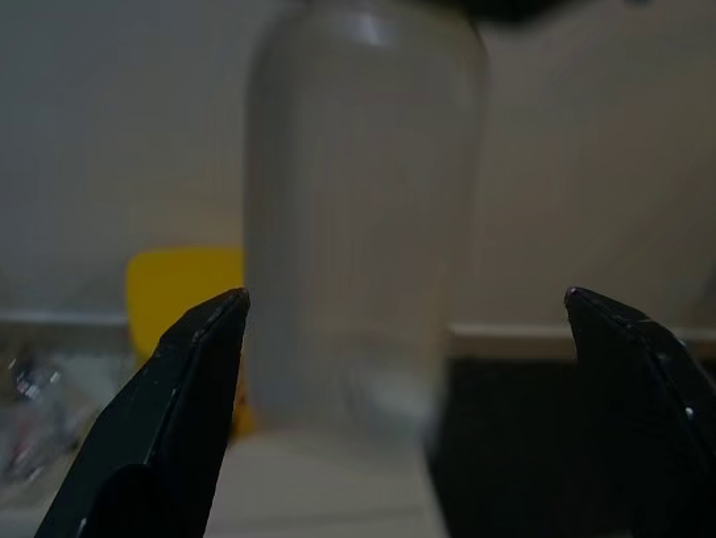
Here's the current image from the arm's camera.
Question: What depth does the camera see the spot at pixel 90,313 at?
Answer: Around 94.4 centimeters.

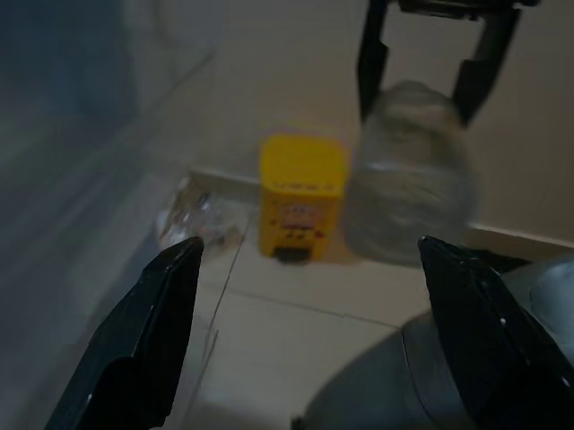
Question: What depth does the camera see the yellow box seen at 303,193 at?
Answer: Around 86.5 centimeters.

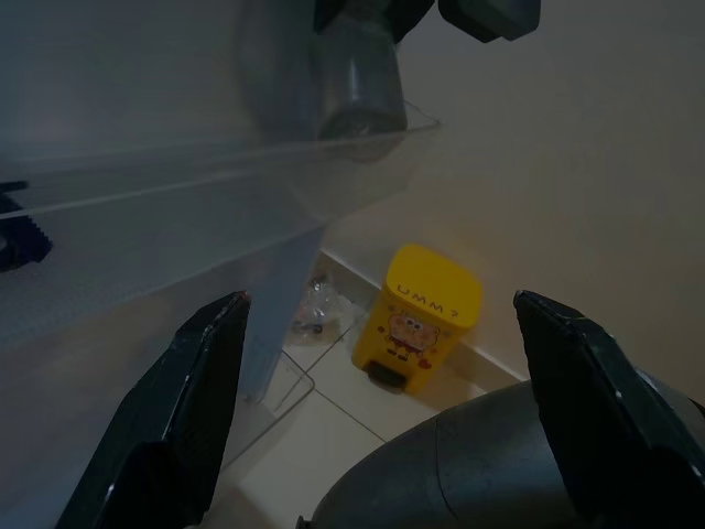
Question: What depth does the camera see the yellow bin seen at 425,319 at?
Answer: Around 96.3 centimeters.

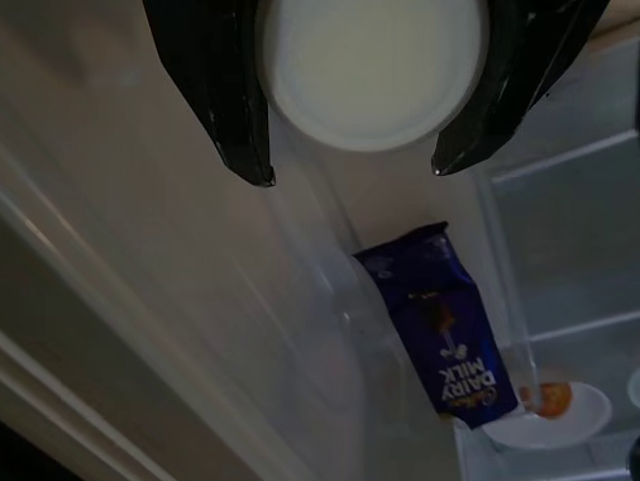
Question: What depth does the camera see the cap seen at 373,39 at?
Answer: Around 7.5 centimeters.

